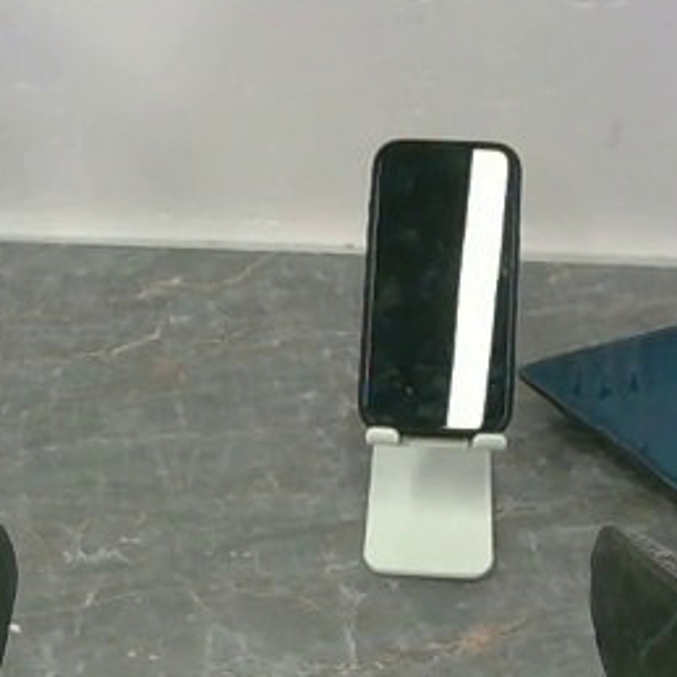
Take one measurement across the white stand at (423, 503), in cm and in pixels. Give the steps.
True span ~ 6.4 cm
Opposite edges: (368, 501), (489, 507)
Span in the image = sqrt((489 - 368)**2 + (507 - 501)**2) = 121 px
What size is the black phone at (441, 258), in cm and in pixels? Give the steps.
True span ~ 14.9 cm
Opposite edges: (434, 436), (446, 141)
Span in the image = sqrt((446 - 434)**2 + (436 - 141)**2) = 295 px
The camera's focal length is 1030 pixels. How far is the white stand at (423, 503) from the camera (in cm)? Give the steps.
Depth = focal length * true span / span in the image = 1030 * 6.4 / 121 = 54.5 cm
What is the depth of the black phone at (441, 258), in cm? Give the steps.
Depth = focal length * true span / span in the image = 1030 * 14.9 / 295 = 52.0 cm
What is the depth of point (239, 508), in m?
0.564
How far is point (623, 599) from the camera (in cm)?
13.4
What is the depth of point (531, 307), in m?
0.696
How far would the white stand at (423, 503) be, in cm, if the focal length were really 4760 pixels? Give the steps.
Depth = focal length * true span / span in the image = 4760 * 6.4 / 121 = 251.8 cm
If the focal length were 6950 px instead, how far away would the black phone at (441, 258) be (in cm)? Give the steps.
Depth = focal length * true span / span in the image = 6950 * 14.9 / 295 = 351.0 cm
